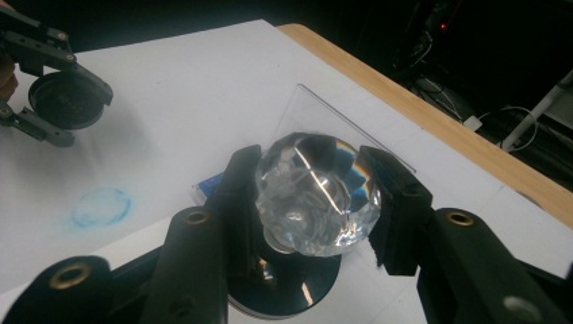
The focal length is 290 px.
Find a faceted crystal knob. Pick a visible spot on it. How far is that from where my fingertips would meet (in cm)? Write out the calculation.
Where the fingertips would meet: pixel (309, 179), depth ≈ 11.2 cm
Faceted crystal knob: pixel (319, 192), depth ≈ 8.1 cm
Forward = object depth − fingertip depth = 8.1 − 11.2 = -3.1 cm
Right of the fingertips ≈ 0.0 cm
Down from the fingertips ≈ 0.2 cm
Total distance = √(forward² + right² + down²) = √((-3.1)² + 0.0² + 0.2²) = 3.1 cm
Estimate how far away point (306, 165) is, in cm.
8.4
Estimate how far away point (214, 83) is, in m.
0.43
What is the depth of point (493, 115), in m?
1.55
